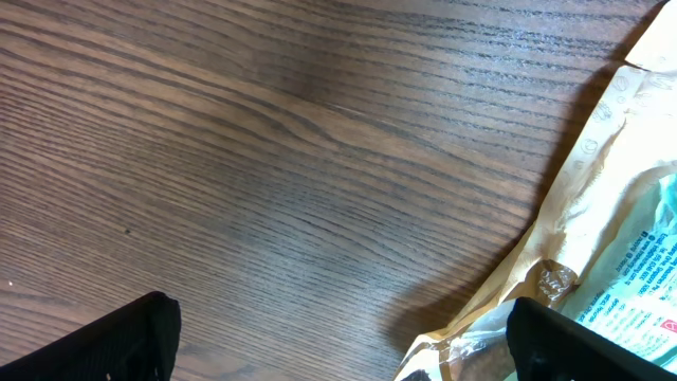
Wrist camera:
<question>Please find the distance between the beige packet and the gripper's fingertips.</question>
<answer>122mm.</answer>
